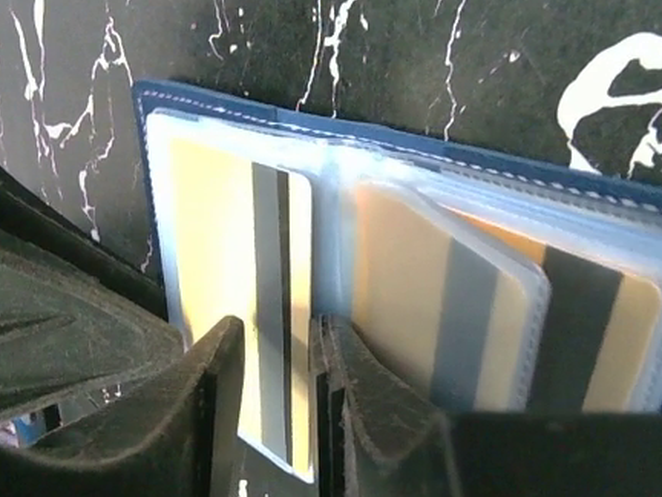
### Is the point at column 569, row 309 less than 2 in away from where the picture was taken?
No

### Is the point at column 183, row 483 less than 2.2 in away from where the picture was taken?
No

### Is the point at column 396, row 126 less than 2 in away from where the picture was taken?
No

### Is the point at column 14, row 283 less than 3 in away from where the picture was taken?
No

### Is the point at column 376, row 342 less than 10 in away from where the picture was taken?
Yes

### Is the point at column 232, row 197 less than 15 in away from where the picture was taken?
Yes

